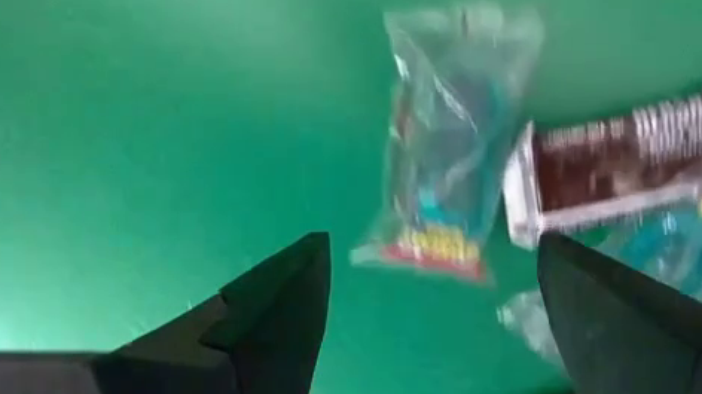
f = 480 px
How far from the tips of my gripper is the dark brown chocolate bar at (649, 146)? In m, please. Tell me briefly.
Approximately 0.069 m.

